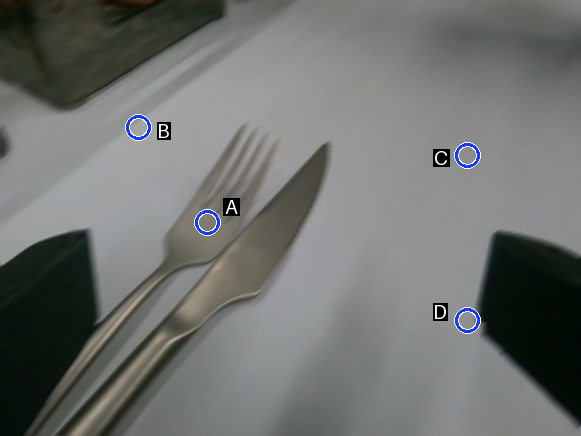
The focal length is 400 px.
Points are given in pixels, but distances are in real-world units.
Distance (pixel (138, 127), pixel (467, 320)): 17.1 centimetres
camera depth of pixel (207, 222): 16.2 centimetres
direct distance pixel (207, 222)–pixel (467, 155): 14.9 centimetres
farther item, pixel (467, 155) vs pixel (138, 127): pixel (467, 155)
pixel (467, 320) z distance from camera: 15.6 centimetres
